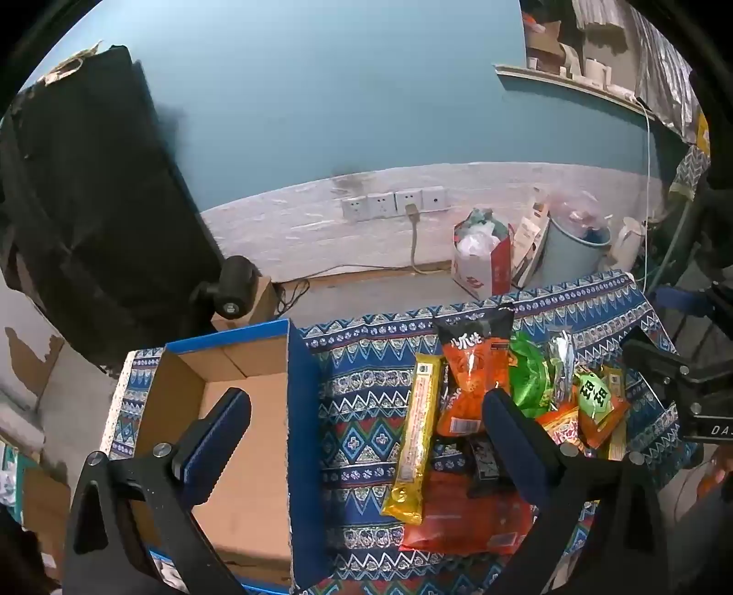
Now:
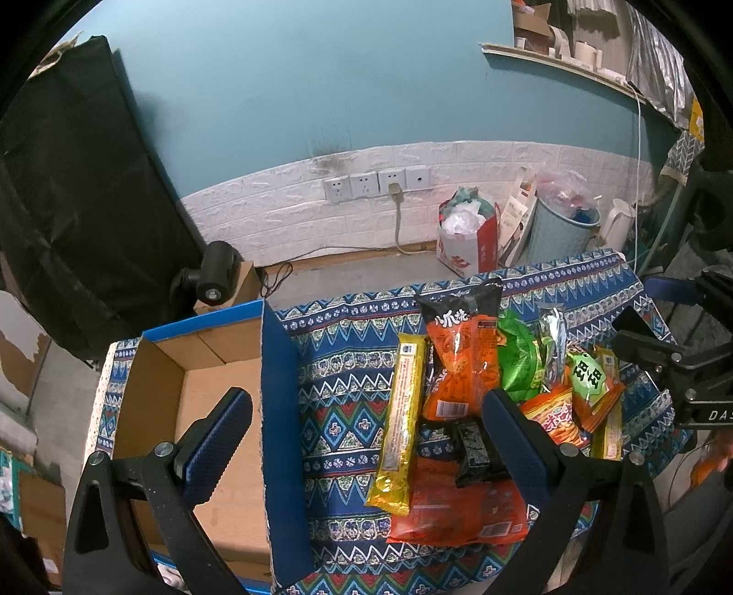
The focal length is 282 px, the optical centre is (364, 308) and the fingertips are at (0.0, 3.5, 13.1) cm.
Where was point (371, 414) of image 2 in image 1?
[388, 429]
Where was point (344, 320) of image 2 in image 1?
[364, 339]
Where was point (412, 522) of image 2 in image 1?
[424, 531]
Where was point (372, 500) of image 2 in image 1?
[387, 510]
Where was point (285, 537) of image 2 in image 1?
[303, 543]
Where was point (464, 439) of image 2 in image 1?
[475, 454]
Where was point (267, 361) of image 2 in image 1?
[291, 377]
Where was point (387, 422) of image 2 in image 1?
[403, 437]
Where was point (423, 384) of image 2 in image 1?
[438, 402]
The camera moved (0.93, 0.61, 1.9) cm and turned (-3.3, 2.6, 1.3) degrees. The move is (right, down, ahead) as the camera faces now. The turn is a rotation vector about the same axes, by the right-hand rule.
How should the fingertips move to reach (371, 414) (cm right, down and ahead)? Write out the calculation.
In image 1: (388, 429)
Lens distortion: small
With the camera's turn undone = (388, 429) rotated by (3.3, -2.6, -1.3) degrees = (377, 409)
Disparity in x = 377 - 371 = 6 px, too small to triangulate
Depth ≈ 30.9 cm
Right of the camera ≈ 0.7 cm
Down from the camera ≈ 12.2 cm
From the fingertips = (right, down, depth) - fingertips = (0.7, 12.2, 30.9) - (0.0, 3.5, 13.1) = (0.7, 8.7, 17.8) cm
If I closed now, would that point be between the fingertips? no
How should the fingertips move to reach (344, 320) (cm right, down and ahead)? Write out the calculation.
In image 1: (364, 339)
Lens distortion: small
With the camera's turn undone = (364, 339) rotated by (3.3, -2.6, -1.3) degrees = (352, 323)
Disparity in x = 352 - 344 = 8 px, too small to triangulate
Depth ≈ 38.6 cm
Right of the camera = (x - centre x) * depth / focal length = (344 - 364) * 38.6 / 282 = -2.7 cm
Down from the camera = (y - centre y) * depth / focal length = (320 - 308) * 38.6 / 282 = 1.6 cm
From the fingertips = (right, down, depth) - fingertips = (-2.7, 1.6, 38.6) - (0.0, 3.5, 13.1) = (-2.7, -1.9, 25.5) cm
If I closed now, would that point be between the fingertips? no
